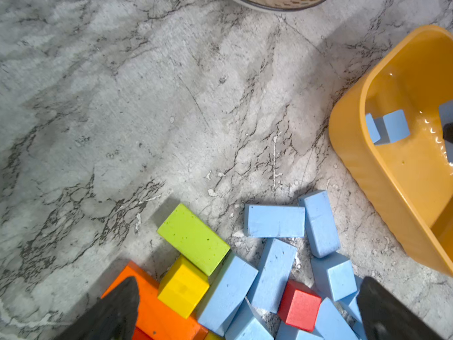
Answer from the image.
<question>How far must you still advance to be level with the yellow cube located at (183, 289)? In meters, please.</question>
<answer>about 0.050 meters</answer>
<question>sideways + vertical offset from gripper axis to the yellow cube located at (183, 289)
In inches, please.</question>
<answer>left 1.9 inches, down 2.9 inches</answer>
